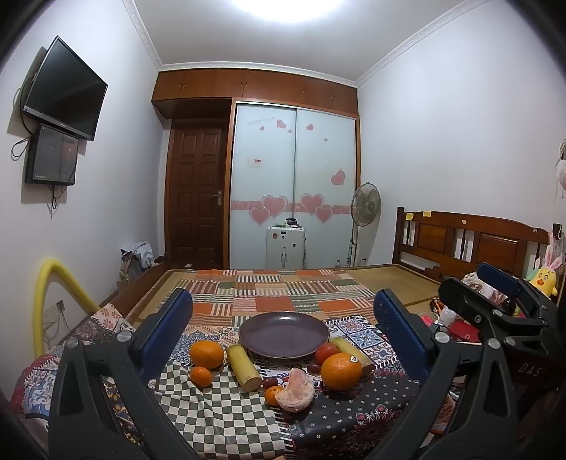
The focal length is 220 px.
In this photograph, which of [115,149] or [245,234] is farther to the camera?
[245,234]

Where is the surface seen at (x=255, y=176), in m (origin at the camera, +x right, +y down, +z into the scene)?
(-0.297, -0.561, 2.295)

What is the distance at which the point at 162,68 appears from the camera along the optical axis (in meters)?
1.810

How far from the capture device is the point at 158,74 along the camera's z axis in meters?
1.844

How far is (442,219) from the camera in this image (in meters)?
1.256

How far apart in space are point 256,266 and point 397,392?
2187 millimetres

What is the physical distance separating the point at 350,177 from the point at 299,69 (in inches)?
59.65

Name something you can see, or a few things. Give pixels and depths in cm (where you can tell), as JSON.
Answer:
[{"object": "empty purple plate", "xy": [284, 333], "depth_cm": 44.8}, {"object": "big orange", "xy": [340, 366], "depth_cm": 27.1}, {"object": "small dark fruits", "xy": [270, 381], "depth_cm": 28.4}, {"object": "patterned table", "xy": [219, 425]}, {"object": "peeled pomelo segment", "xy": [295, 389], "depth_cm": 25.2}]

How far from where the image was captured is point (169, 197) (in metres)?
2.659

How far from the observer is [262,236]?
2359 millimetres

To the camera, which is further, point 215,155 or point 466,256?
point 215,155

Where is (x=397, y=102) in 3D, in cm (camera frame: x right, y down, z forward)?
(111.4, -122.7, 164.5)

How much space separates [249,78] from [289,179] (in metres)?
1.347

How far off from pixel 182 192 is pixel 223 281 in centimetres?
189.8

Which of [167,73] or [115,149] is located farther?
[167,73]

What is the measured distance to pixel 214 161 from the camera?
8.944 ft

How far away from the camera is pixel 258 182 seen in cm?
230.5

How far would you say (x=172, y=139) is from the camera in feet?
8.451
